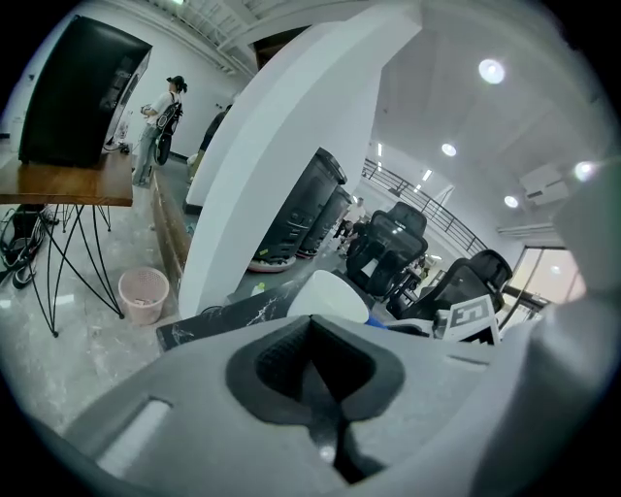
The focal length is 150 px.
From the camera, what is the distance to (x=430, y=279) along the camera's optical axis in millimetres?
4571

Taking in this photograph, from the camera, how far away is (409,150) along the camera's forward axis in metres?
4.263

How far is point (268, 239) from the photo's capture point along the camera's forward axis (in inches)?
40.23

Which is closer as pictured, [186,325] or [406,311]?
[186,325]

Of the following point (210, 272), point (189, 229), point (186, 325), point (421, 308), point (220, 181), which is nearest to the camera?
point (186, 325)

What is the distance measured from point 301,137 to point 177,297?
1.174 metres

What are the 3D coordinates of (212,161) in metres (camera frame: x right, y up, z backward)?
(-0.856, 0.741, -1.030)

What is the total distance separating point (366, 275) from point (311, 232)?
0.844m

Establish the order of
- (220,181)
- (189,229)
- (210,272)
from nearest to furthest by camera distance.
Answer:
1. (220,181)
2. (210,272)
3. (189,229)

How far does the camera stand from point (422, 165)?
14.215ft

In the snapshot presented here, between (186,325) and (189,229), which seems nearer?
(186,325)

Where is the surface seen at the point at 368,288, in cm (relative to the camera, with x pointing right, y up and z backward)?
(51.5, -37.8, -123.0)

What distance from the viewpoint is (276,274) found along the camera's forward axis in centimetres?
131.7

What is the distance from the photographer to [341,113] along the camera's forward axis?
509 millimetres

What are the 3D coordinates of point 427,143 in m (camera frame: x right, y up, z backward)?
(4.142, 3.669, -3.712)

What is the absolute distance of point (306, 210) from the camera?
109.4cm

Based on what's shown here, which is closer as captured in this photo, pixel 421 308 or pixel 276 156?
pixel 276 156

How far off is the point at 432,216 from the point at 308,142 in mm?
6212

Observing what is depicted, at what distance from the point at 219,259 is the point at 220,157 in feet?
3.434

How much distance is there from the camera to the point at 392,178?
5.000 metres

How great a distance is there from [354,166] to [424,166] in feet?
11.646

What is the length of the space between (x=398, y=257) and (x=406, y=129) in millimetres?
5754

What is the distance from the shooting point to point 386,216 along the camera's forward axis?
112.8cm
